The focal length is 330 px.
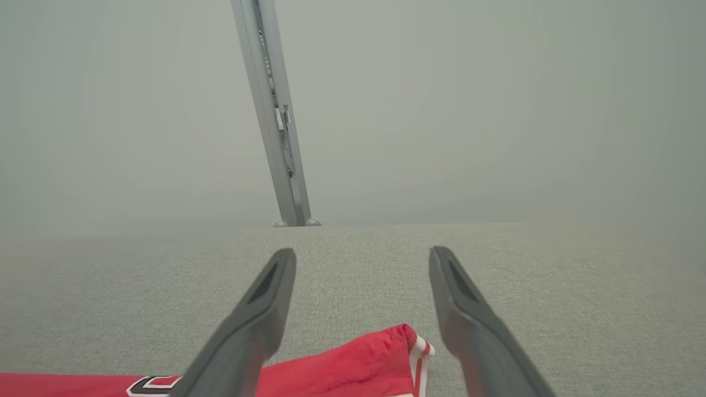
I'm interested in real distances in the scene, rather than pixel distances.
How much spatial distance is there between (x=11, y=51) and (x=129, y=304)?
2.549 feet

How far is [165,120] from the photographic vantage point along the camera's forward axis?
72.9cm

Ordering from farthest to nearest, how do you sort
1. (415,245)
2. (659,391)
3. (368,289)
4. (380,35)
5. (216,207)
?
(216,207) → (380,35) → (415,245) → (368,289) → (659,391)

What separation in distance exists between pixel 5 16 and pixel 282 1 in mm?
630

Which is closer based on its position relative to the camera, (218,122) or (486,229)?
(486,229)

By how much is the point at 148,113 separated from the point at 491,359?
84.7 cm

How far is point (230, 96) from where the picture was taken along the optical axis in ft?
2.25

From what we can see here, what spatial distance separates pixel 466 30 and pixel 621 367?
1.796 ft

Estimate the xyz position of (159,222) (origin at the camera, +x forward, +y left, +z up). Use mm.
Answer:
(847, 497, -62)

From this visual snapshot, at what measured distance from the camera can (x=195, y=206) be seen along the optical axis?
31.87 inches

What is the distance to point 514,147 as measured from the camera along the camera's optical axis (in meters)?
0.65

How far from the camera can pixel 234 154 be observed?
2.420ft

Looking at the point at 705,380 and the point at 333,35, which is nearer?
the point at 705,380

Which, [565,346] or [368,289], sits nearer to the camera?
[565,346]

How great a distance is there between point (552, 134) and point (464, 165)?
0.558ft

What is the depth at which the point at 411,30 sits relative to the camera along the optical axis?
597 mm

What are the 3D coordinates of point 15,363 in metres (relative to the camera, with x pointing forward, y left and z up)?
(0.294, 0.317, -0.155)

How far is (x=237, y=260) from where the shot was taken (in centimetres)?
41.0

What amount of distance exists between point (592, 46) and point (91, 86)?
100.7 cm

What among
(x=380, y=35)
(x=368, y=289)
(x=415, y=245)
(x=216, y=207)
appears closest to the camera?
(x=368, y=289)

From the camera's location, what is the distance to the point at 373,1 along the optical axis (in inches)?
23.16

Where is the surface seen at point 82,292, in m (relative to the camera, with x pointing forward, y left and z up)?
(0.389, 0.325, -0.113)

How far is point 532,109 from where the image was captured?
24.13 inches
